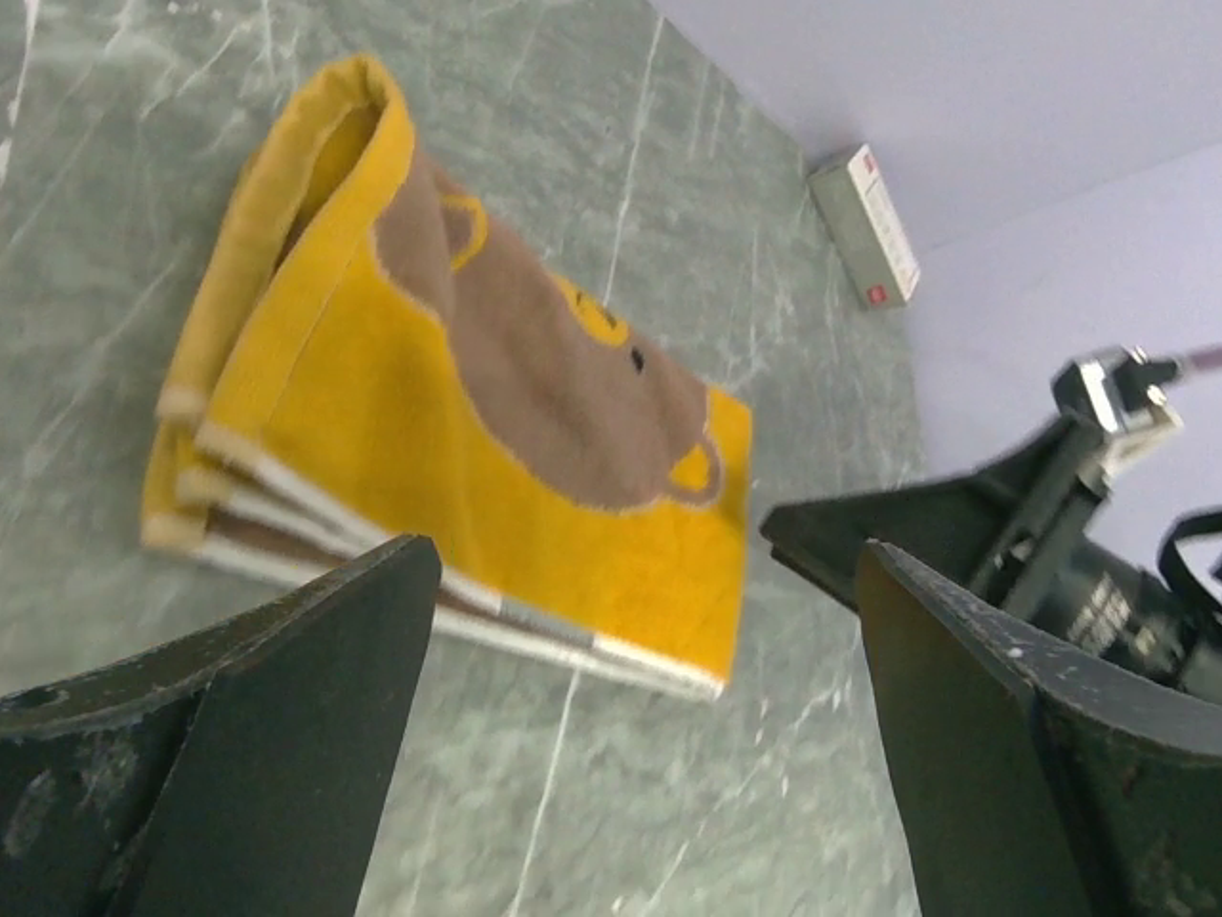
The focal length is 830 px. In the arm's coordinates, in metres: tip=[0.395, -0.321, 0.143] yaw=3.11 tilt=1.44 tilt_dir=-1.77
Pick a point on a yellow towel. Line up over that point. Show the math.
Yellow towel: pixel (407, 383)
Spot straight below the gripper: (269, 658)
Gap right in the image ≈ 0.006 m
Gap up in the image ≈ 0.078 m
Image right, in the arm's axes = (cos(yaw), sin(yaw)) = (cos(3.11), sin(3.11)) = (-1.000, 0.032)
Image up, in the arm's axes = (-sin(yaw), cos(yaw)) = (-0.032, -1.000)
Move = gap right × image right + gap up × image up = 0.006 × (-1.000, 0.032) + 0.078 × (-0.032, -1.000) = (-0.008, -0.078) m
Target = tip + move = (0.395, -0.321) + (-0.008, -0.078) = (0.387, -0.399) m
Length of the move = √((-0.008)² + (-0.078)²) = 0.078 m
Lined up before the move (within 0.02 m)? 0.078 ≥ 0.02, so no
